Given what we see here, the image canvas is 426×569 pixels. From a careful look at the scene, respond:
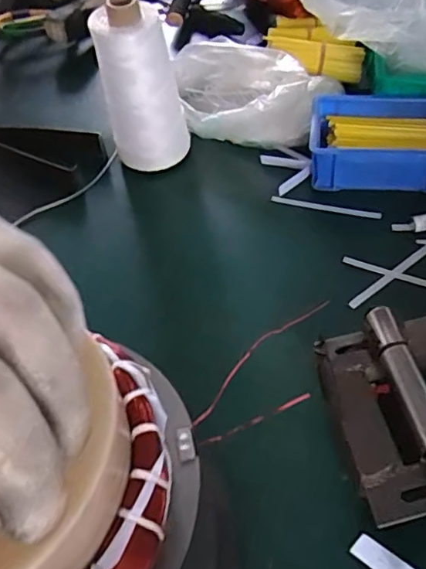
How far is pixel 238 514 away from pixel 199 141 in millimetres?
397

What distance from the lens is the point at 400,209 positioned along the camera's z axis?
51.7 cm

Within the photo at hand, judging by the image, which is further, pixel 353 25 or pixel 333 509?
pixel 353 25

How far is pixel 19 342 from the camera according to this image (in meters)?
0.16

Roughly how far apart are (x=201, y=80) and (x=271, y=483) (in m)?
0.46

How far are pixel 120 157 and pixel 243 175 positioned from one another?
0.14 meters

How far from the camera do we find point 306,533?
0.36 meters

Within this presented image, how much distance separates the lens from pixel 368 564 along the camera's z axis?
34.3 cm

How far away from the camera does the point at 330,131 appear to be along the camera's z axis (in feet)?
1.82

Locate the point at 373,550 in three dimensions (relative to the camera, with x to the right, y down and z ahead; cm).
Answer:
(10.0, 16.3, 34.8)

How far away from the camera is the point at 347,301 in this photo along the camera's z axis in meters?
0.47

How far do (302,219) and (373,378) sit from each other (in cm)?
18.8

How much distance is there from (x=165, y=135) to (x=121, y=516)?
0.44 meters

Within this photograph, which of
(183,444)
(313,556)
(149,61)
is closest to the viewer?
(183,444)

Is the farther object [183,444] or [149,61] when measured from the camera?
[149,61]

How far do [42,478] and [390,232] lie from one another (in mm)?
426

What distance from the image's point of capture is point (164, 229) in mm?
578

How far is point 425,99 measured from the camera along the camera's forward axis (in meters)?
0.54

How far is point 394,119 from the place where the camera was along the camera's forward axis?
1.825 feet

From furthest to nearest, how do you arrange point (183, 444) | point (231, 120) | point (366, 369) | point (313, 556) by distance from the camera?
point (231, 120), point (366, 369), point (313, 556), point (183, 444)

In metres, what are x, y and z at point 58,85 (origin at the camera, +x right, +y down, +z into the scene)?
(-0.206, -0.266, 0.743)

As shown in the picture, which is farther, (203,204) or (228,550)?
(203,204)

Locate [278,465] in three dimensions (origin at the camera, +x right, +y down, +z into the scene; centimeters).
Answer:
(4.5, 12.2, 38.3)
